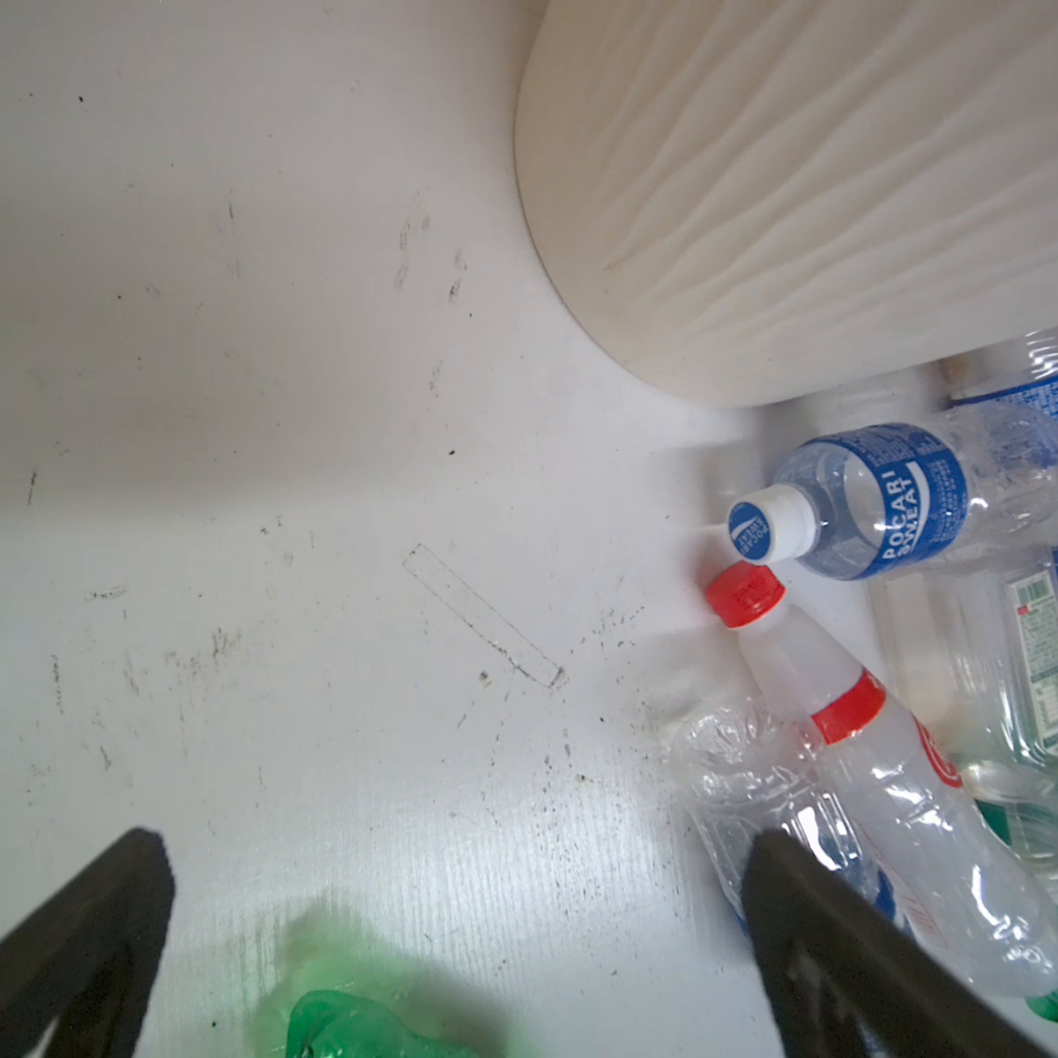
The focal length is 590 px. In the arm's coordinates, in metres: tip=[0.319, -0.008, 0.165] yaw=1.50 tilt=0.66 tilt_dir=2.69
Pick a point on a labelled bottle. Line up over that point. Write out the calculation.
Labelled bottle: at (887, 494)
Going straight down, the gripper lands at: (355, 714)
Error right in the image ≈ 0.207 m
Error up in the image ≈ 0.082 m
Image right, in the arm's axes = (cos(yaw), sin(yaw)) = (cos(1.50), sin(1.50)) = (0.071, 0.997)
Image up, in the arm's axes = (-sin(yaw), cos(yaw)) = (-0.997, 0.071)
Move = error right × image right + error up × image up = 0.207 × (0.071, 0.997) + 0.082 × (-0.997, 0.071) = (-0.067, 0.212) m
New position = tip + move = (0.319, -0.008) + (-0.067, 0.212) = (0.252, 0.204) m
Distance to move = √((-0.067)² + 0.212²) = 0.222 m
Lined up already (within 0.02 m)? 0.222 ≥ 0.02, so no
